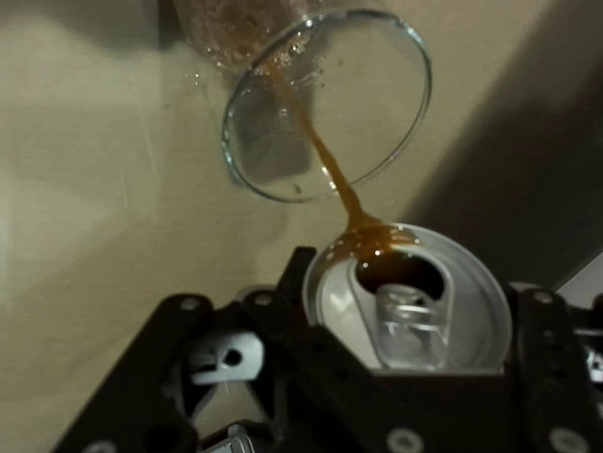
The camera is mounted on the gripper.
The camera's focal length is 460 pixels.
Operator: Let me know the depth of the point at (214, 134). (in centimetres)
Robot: 33.3
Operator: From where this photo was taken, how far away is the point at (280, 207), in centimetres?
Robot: 42.1
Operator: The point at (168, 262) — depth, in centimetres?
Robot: 42.0
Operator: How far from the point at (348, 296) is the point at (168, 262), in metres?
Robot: 0.304
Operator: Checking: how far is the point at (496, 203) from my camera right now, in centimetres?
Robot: 55.5
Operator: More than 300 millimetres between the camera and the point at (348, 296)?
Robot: No
